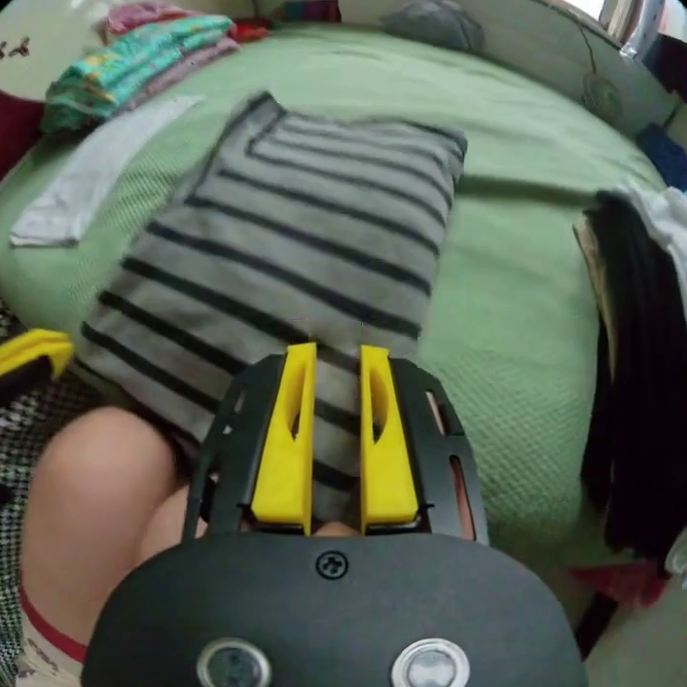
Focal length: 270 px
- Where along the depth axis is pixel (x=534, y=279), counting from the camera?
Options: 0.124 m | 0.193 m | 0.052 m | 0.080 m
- 0.193 m
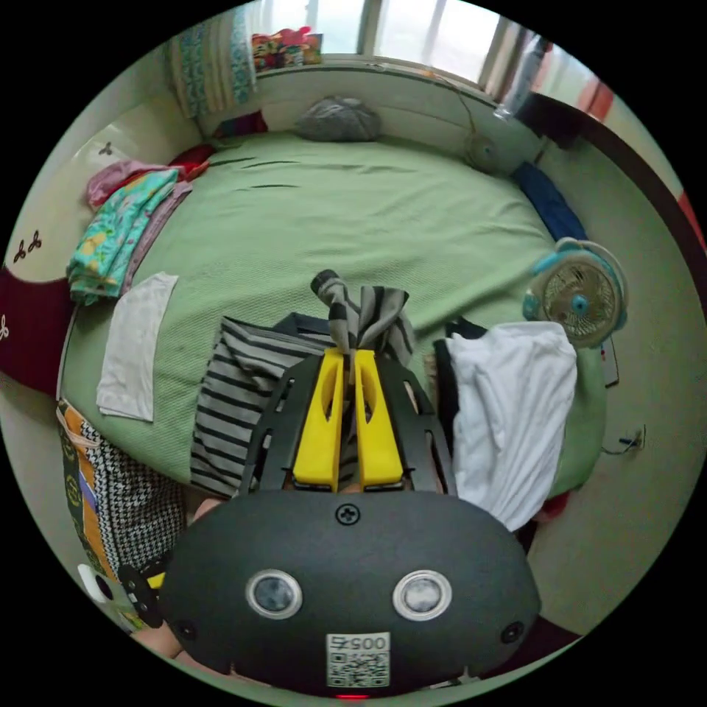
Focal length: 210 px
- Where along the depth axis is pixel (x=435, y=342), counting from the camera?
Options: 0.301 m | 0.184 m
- 0.301 m
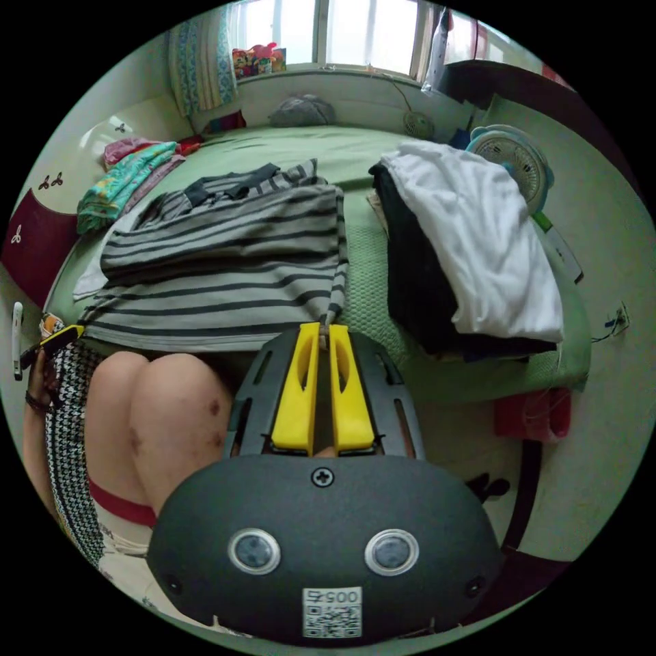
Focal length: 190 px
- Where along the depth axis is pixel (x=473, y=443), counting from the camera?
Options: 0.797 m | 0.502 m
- 0.502 m
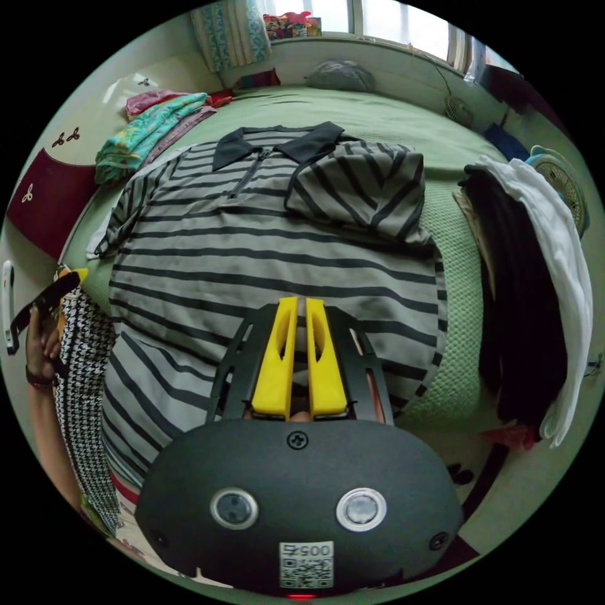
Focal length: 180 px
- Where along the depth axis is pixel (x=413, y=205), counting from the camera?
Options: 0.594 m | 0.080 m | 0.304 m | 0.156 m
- 0.156 m
